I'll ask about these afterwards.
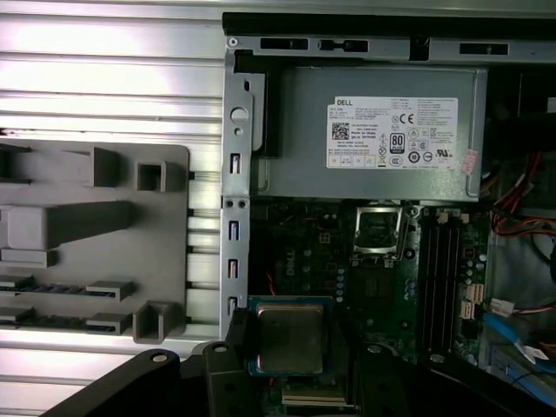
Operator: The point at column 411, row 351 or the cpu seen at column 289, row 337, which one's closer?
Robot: the cpu seen at column 289, row 337
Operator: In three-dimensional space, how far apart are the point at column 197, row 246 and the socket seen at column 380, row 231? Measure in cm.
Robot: 19.4 cm
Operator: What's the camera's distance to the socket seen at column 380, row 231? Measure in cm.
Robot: 35.0 cm
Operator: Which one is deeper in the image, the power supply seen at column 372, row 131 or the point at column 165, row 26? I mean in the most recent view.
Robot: the point at column 165, row 26
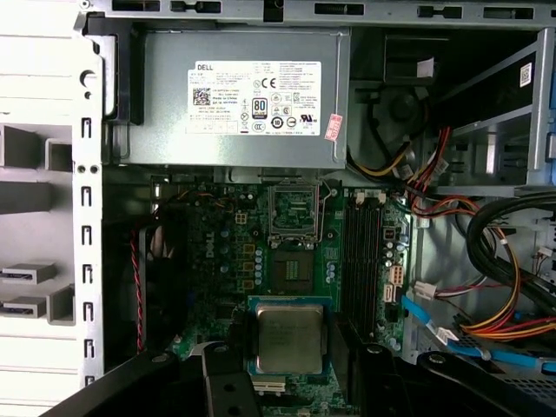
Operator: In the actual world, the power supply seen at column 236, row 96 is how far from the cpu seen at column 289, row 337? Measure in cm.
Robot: 13.6 cm
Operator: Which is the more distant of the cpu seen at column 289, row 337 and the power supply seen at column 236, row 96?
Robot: the power supply
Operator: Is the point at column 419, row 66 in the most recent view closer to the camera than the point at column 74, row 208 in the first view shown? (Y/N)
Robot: Y
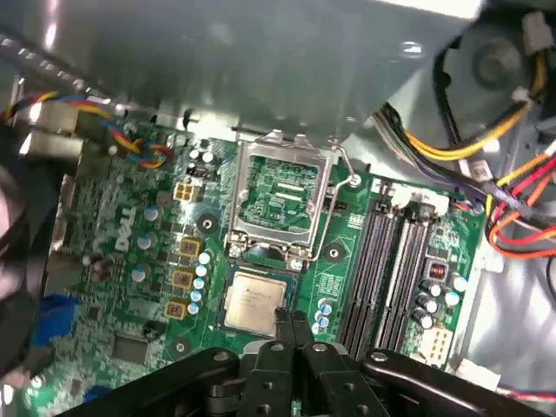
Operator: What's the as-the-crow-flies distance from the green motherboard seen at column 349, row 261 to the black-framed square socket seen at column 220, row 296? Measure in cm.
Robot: 7.7 cm
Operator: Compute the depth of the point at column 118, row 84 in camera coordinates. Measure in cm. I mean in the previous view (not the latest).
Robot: 19.0 cm
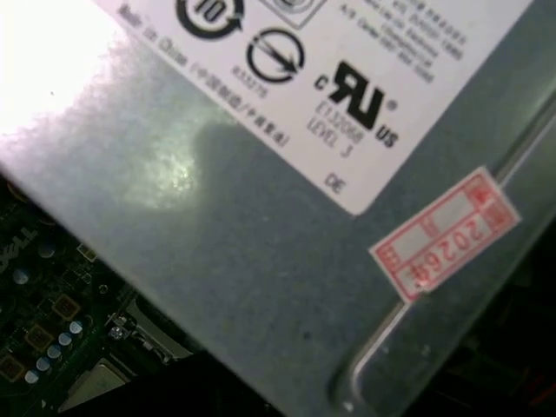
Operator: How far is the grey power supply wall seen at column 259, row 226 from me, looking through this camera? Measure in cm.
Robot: 3.4 cm
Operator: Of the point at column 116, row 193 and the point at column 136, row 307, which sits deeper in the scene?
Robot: the point at column 136, row 307
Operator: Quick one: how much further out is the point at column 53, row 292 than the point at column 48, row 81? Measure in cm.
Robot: 13.5 cm
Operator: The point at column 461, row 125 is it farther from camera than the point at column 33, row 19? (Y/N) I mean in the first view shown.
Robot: N
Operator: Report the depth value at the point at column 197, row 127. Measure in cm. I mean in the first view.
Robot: 36.4 cm
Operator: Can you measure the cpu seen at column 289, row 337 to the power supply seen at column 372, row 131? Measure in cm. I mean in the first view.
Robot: 12.8 cm
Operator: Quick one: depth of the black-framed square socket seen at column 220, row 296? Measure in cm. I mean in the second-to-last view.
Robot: 19.9 cm
